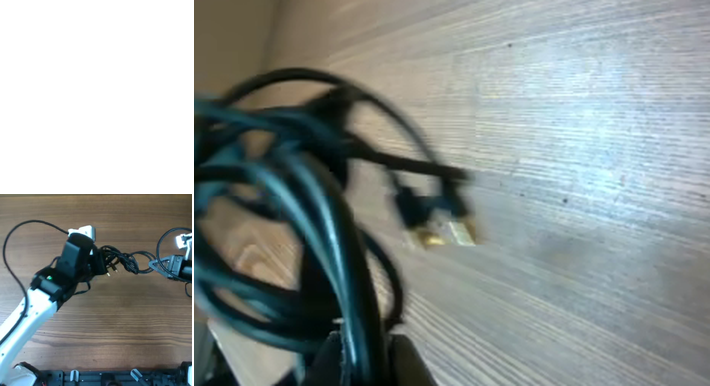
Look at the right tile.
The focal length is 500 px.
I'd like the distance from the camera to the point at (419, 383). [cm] Maybe 7.2 cm.
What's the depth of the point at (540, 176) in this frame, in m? That's 0.367 m.
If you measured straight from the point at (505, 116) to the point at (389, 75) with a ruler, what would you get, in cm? I'd say 19.8 cm.
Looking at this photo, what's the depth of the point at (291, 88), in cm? Somewhere near 78.6 cm.
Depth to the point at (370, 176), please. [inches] It's roughly 21.5 in from the lens.
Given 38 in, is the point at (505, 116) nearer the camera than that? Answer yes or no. yes
